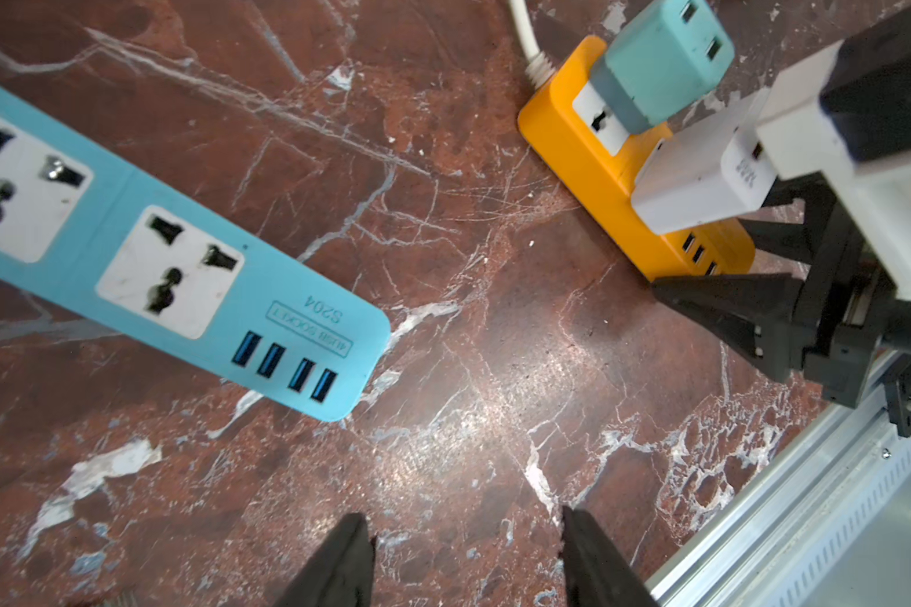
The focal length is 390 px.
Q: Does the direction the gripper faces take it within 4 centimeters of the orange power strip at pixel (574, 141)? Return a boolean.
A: false
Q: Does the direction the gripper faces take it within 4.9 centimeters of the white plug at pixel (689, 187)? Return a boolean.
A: false
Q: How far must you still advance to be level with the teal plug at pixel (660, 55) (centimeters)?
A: approximately 12.9 centimeters
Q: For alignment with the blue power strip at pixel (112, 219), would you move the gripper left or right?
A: left
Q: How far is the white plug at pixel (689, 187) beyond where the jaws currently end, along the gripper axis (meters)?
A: approximately 0.115 meters
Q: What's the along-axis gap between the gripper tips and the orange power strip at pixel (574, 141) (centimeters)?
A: approximately 14.9 centimeters
